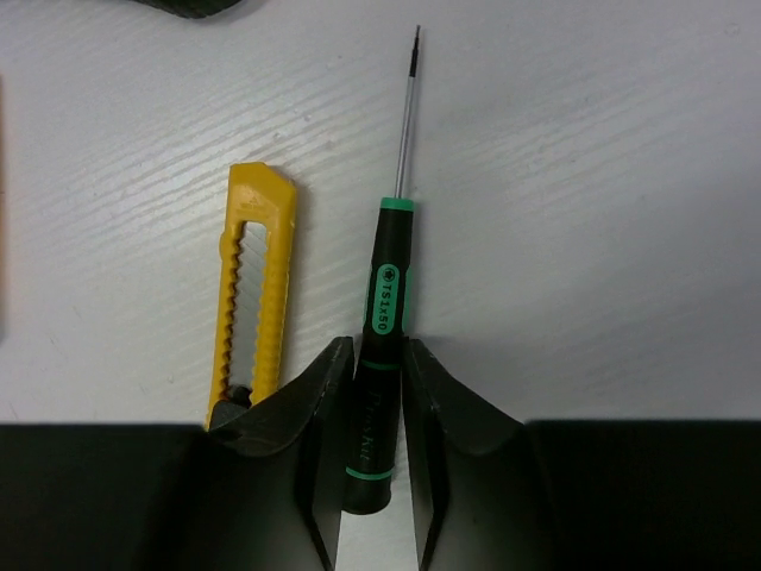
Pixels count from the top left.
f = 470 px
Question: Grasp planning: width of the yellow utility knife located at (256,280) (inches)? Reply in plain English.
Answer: 0.8 inches or so.

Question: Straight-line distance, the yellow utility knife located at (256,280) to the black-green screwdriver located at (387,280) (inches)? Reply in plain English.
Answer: I get 1.7 inches.

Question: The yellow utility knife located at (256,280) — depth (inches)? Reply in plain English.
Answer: 5.9 inches from the camera.

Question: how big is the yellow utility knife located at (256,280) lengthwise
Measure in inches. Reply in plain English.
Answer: Estimated 3.1 inches.

